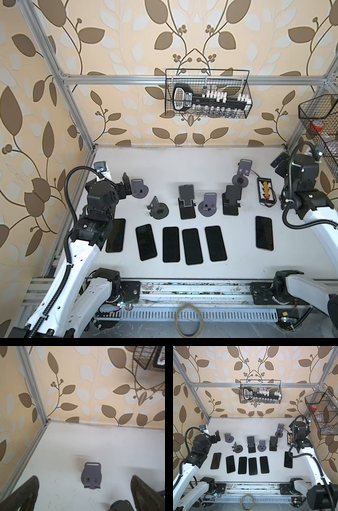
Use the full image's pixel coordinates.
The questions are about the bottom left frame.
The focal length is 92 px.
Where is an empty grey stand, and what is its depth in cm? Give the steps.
Position in the image: (91, 477)
Edges: (91, 489), (91, 462)
Size in the image = 489 - 462 = 27 px
Actual size ≈ 9.0 cm
Distance from the camera = focal length · actual size / size in the image = 92 · 9.0 / 27 = 30.7 cm
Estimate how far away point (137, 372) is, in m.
0.435
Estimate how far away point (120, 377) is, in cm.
45.4
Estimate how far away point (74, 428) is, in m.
0.577
